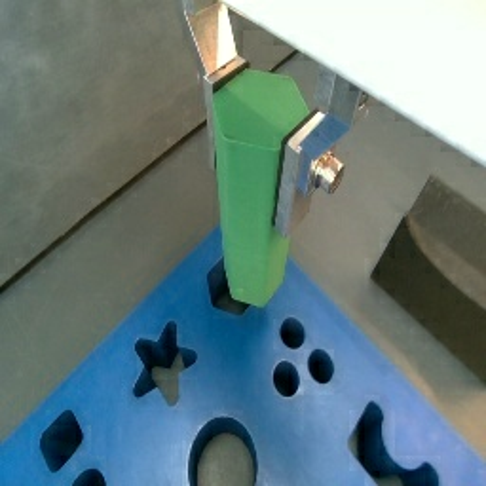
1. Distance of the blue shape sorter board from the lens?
Approx. 20.3 centimeters.
